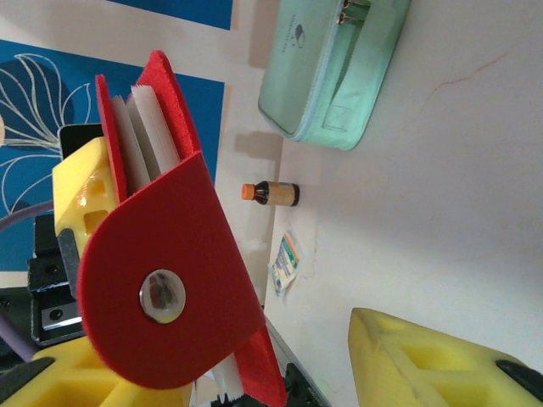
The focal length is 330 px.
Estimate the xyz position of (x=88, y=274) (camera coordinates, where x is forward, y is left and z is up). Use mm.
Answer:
(55, 30, -12)

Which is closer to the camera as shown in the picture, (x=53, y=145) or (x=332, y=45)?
(x=332, y=45)

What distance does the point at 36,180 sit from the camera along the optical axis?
23.73 inches

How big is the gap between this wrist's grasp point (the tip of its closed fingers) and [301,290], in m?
0.492

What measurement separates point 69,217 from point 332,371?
17.24 inches

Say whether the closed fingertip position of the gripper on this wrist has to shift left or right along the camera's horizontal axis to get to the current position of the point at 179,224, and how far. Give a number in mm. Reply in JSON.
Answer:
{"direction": "left", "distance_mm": 19}

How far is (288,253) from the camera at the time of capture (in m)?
0.621

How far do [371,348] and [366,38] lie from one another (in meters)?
0.364

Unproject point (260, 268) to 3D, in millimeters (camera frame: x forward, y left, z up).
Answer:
(774, 21, -150)

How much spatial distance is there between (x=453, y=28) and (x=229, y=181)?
1.657 feet

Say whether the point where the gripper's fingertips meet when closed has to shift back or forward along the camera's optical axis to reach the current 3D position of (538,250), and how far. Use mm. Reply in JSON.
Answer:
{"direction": "forward", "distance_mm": 135}

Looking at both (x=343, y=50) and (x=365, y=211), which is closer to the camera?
(x=343, y=50)

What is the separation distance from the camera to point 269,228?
770 millimetres

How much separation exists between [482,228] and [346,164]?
0.731ft

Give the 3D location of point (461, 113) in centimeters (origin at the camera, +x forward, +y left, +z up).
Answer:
(29.5, -17.2, 8.1)

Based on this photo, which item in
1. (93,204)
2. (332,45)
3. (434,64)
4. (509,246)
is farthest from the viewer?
(332,45)

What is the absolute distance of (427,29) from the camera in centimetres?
34.1

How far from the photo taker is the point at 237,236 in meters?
0.747

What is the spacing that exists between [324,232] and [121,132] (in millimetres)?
444

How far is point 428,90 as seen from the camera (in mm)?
335

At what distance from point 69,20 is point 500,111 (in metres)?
0.686

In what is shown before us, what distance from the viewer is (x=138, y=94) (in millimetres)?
90

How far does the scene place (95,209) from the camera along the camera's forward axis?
5.14 inches

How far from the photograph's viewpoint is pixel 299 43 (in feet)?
1.429

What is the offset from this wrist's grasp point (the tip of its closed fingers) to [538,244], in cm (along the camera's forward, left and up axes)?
(13.5, -18.5, 0.5)

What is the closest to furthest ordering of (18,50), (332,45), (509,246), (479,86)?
(509,246) < (479,86) < (332,45) < (18,50)

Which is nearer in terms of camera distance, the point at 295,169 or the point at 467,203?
the point at 467,203
